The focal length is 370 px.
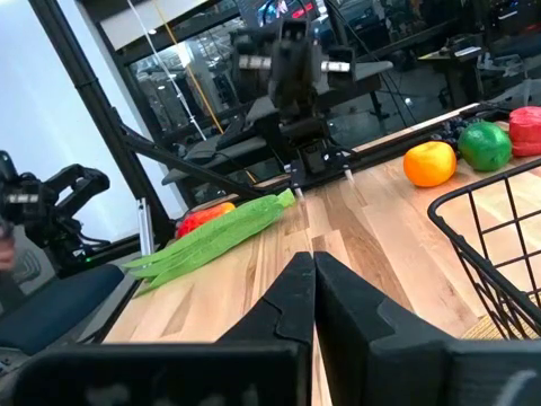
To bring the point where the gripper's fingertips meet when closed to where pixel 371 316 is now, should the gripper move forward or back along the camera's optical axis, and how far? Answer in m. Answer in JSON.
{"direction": "back", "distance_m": 0.043}

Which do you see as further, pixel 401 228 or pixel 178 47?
pixel 178 47

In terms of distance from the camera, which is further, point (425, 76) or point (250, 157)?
point (425, 76)

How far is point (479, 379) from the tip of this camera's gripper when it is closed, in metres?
0.074

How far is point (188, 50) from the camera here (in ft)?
12.150

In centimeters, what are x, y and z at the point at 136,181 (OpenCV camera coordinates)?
(-28.0, -4.6, 77.3)

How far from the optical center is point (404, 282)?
37.9 centimetres

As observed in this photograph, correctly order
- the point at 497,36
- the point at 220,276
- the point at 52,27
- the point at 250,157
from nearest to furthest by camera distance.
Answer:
the point at 220,276 → the point at 52,27 → the point at 250,157 → the point at 497,36

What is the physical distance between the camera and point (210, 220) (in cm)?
64.8

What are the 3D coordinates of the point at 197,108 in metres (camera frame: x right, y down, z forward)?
(-0.765, -0.995, 3.878)

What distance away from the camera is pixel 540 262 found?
0.331 meters

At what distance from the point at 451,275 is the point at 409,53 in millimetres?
3660

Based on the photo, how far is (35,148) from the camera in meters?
2.724

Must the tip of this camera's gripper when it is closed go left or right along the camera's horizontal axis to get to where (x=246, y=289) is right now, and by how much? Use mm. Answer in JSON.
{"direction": "left", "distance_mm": 46}

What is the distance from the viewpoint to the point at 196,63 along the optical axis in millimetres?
3750

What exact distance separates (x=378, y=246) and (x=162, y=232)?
516mm

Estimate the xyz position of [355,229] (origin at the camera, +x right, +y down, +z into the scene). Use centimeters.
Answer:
(12.4, 3.9, 52.7)

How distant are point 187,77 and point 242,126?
8.980ft

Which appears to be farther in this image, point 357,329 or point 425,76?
point 425,76

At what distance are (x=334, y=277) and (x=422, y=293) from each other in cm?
31.0

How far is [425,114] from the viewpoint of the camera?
3634 mm

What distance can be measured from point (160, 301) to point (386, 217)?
363 mm

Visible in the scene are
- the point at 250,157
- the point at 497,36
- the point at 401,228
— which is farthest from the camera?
the point at 497,36

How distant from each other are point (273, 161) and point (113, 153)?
1.748 feet

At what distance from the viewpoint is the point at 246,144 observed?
3.974ft

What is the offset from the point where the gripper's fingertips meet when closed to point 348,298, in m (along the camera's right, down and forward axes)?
(0.002, 0.001, -0.035)

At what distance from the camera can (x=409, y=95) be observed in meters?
3.606
